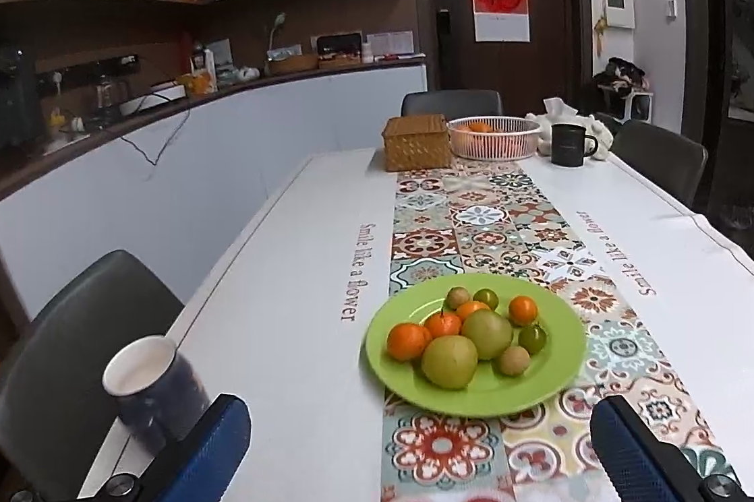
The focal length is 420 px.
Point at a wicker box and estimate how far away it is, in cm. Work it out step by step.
Pixel: (415, 140)
Opposite edges: (384, 144), (449, 139)
Apparent size = √((449 − 384)² + (144 − 139)²) = 65 px
Real size ≈ 15.4 cm
Distance from the camera = focal length × real size ÷ apparent size = 420 × 15.4 ÷ 65 = 99.5 cm
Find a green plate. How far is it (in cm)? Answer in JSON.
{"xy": [490, 393], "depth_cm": 35.4}
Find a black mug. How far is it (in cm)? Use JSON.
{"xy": [568, 137], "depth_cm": 92.2}
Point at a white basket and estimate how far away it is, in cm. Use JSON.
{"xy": [512, 140], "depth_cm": 96.7}
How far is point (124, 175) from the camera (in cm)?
94.6
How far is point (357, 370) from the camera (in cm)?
40.9
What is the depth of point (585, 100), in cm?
216.6
